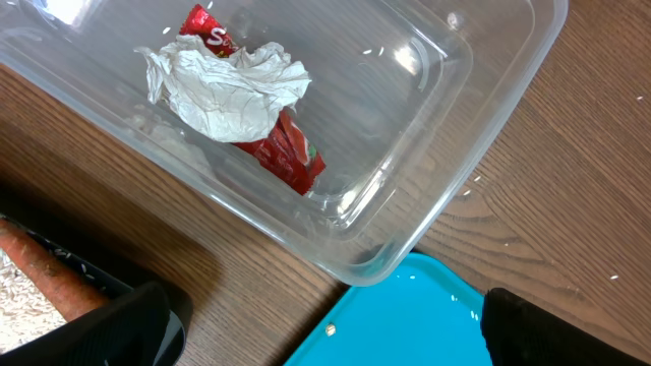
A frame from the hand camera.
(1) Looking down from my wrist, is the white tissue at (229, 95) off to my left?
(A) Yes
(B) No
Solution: (A) Yes
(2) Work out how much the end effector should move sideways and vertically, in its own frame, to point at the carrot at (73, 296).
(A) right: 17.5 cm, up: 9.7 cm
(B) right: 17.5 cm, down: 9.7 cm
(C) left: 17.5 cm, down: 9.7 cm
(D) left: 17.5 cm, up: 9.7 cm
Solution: (C) left: 17.5 cm, down: 9.7 cm
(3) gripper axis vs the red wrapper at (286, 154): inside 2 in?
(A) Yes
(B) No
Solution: (A) Yes
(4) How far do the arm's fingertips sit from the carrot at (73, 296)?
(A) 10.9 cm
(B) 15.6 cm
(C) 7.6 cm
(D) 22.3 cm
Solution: (D) 22.3 cm
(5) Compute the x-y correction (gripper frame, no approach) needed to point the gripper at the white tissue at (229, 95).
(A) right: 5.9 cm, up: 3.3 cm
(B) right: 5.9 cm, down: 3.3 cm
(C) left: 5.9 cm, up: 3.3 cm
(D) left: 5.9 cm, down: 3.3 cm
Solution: (C) left: 5.9 cm, up: 3.3 cm
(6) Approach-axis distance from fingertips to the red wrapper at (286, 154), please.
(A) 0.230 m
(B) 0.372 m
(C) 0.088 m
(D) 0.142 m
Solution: (D) 0.142 m
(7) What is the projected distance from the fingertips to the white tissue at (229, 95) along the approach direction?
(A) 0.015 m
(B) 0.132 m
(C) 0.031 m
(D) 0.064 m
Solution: (B) 0.132 m
